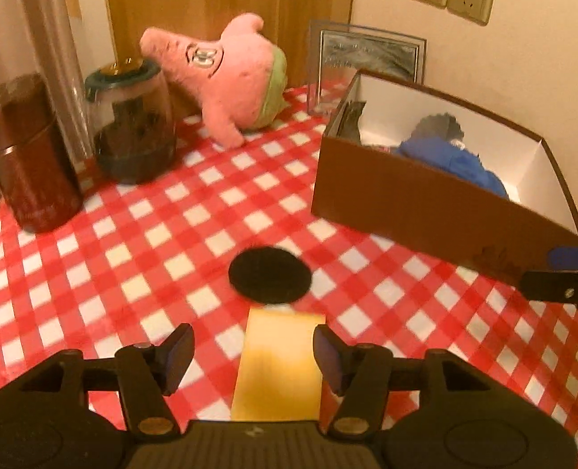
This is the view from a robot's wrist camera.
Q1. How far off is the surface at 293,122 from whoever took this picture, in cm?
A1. 56.1 centimetres

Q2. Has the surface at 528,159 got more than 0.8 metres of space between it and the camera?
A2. no

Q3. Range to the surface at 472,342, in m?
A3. 0.312 metres

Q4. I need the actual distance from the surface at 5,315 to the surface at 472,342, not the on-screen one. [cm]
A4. 53.0 centimetres

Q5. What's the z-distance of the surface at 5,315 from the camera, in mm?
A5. 271 millimetres

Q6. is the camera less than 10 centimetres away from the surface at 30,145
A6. no

